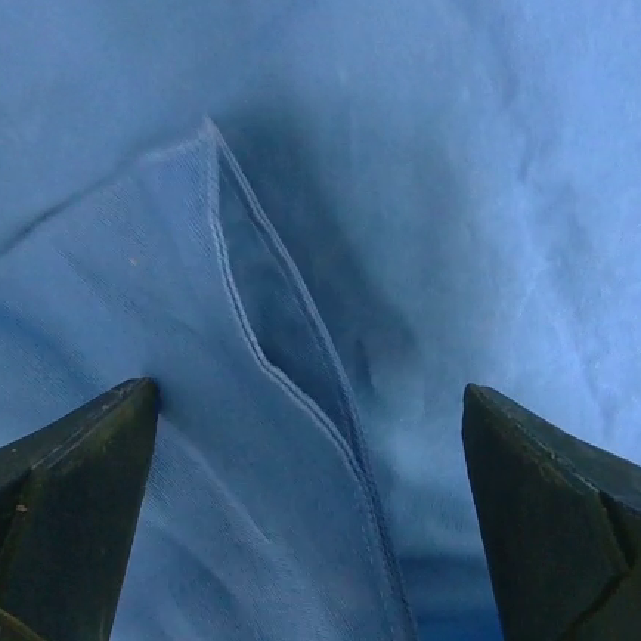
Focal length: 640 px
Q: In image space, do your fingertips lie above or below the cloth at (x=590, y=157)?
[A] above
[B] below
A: [B] below
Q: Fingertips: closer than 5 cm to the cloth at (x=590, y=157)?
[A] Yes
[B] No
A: [B] No
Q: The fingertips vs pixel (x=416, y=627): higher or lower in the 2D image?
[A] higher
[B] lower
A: [A] higher
